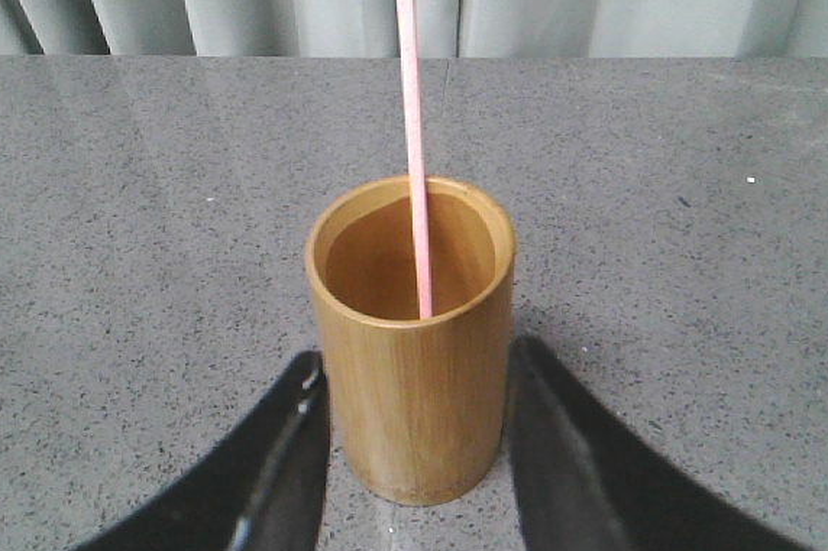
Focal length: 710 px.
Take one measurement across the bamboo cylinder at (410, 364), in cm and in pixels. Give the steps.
True span ≈ 12.3 cm
Opposite edges: (410, 227), (410, 503)
Apparent span = 503 - 227 = 276 px
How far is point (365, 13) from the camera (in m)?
0.612
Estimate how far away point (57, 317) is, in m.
0.422
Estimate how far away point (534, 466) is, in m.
0.094
